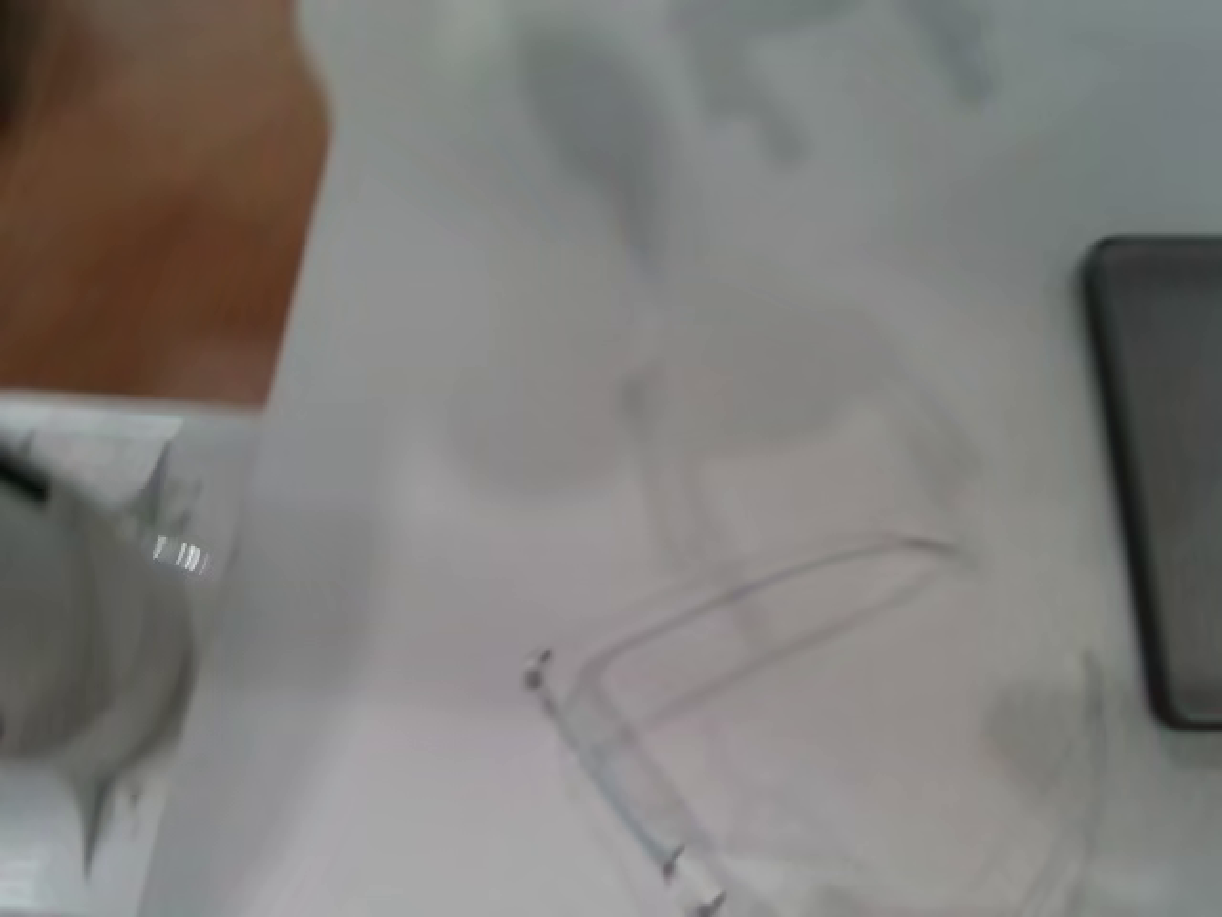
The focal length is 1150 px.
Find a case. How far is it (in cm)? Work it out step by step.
Pixel: (1159, 478)
Edge pixels: (1150, 235), (1150, 703)
Apparent size = 703 - 235 = 468 px
Actual size ≈ 15.8 cm
Depth = focal length × actual size / apparent size = 1150 × 15.8 / 468 = 38.8 cm
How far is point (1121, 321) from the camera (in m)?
0.396
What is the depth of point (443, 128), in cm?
41.4
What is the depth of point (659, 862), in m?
0.351
